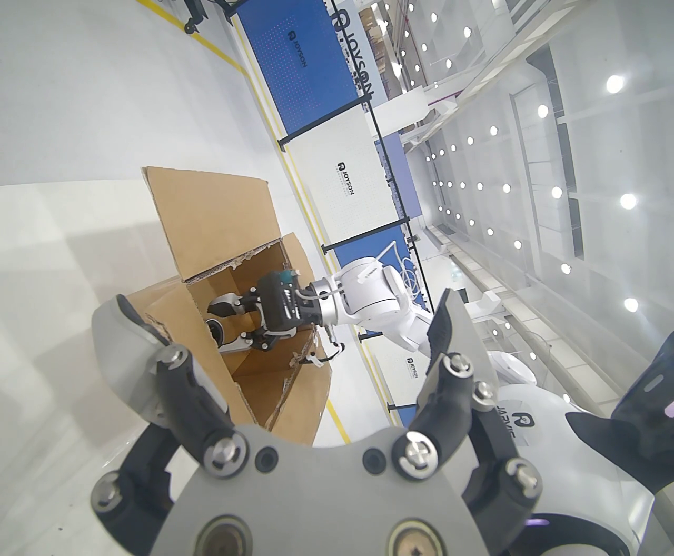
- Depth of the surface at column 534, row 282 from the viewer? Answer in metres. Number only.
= 5.737
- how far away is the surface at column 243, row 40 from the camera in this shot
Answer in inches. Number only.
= 104.8
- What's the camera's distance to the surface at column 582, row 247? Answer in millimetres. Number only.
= 4445
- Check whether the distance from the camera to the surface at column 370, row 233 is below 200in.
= Yes.
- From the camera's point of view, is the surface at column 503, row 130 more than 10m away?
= No.
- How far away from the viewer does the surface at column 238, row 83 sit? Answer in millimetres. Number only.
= 2425
